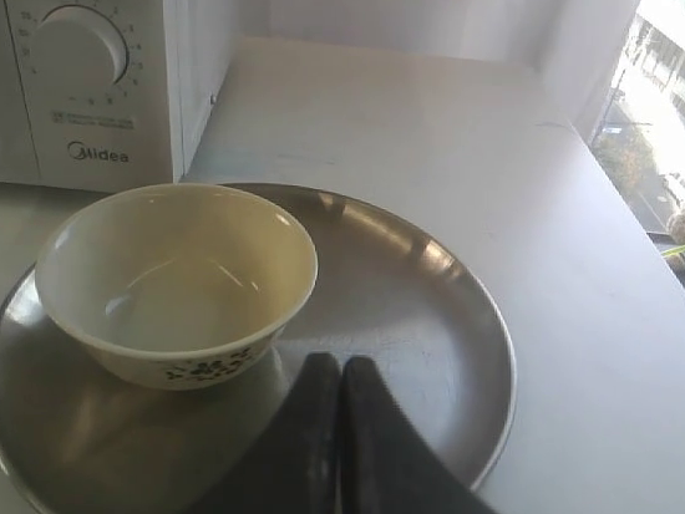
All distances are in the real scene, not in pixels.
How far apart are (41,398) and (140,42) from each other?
192mm

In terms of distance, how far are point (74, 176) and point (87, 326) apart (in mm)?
133

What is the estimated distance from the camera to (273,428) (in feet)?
0.29

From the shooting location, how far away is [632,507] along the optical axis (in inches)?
11.37

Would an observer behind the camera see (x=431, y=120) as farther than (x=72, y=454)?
Yes

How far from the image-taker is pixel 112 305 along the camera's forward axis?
34.3 centimetres

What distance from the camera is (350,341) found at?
0.35 meters

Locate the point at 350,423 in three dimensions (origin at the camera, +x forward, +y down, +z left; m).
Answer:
(0.092, 0.025, -0.001)

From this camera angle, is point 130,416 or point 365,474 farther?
point 130,416

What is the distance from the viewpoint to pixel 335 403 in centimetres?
9.6

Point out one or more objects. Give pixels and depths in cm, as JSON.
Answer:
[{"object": "bowl", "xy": [177, 279], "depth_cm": 36.5}, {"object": "tray", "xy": [442, 304], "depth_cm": 37.4}]

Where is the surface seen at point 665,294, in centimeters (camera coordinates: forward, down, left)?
(41.5, 2.5, -21.6)

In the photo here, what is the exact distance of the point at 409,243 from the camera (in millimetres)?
411

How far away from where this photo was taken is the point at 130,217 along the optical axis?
0.35m

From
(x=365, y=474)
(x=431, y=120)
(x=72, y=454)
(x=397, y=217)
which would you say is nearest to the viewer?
(x=365, y=474)

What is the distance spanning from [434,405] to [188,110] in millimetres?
261

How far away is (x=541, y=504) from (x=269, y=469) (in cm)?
24.7

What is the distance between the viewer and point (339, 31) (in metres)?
0.78
